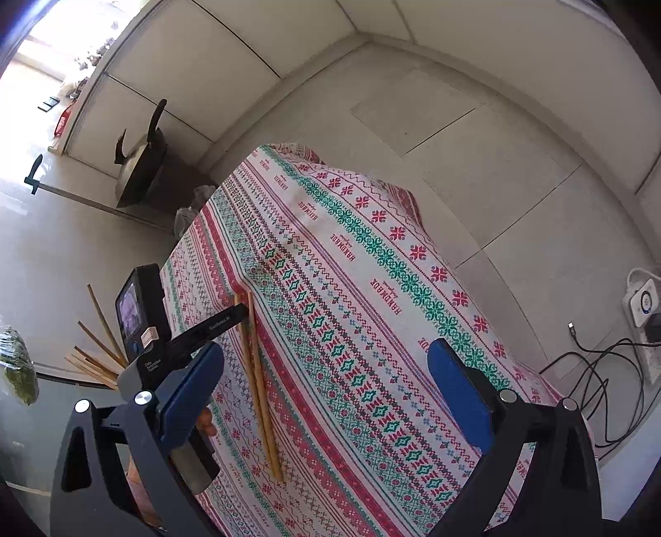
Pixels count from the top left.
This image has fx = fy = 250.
<question>Report the depth value at the black pan at [141, 169]. I need it in meters.</question>
<answer>0.617 m</answer>
<question>Does the camera see the spot at [219, 217] from a shorter distance than the spot at [425, 72]?</question>
<answer>yep</answer>
<question>What's the distance from my viewpoint to the spot at [305, 304]? I need it in meters.</question>
<answer>0.265 m</answer>
<question>What's the distance from my viewpoint to the spot at [363, 155]? I need it in meters.</question>
<answer>0.619 m</answer>
<question>What depth would a depth sensor at the camera report for the spot at [206, 352]? I need it in meters.</question>
<answer>0.096 m</answer>
<question>For the spot at [281, 204] and the spot at [124, 241], which is farther from the camera?</question>
<answer>the spot at [124, 241]</answer>
<question>For the log: distance between the black pan at [141, 169] and the spot at [281, 204]? I need it in meters.</question>
<answer>0.670 m</answer>
